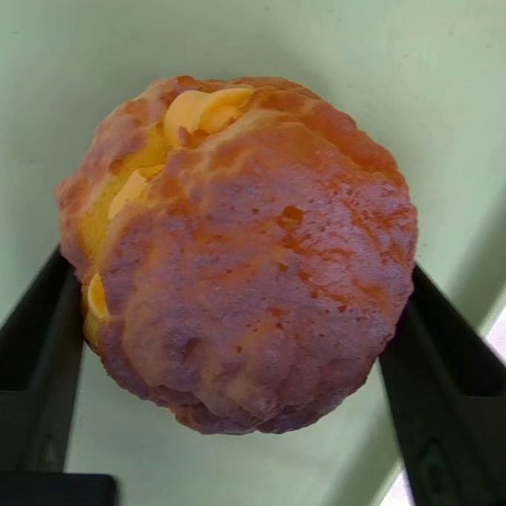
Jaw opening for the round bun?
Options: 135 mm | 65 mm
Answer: 65 mm
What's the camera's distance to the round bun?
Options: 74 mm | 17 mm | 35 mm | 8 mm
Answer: 74 mm
